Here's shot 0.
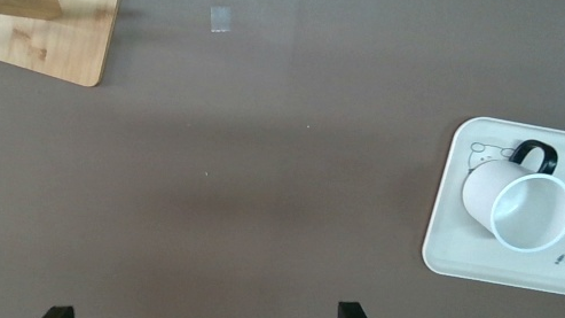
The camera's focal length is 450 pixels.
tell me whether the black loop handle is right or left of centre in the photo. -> right
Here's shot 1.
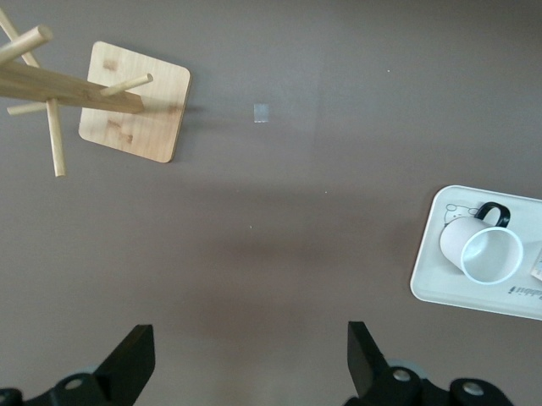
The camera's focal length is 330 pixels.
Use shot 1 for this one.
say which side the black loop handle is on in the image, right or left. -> right
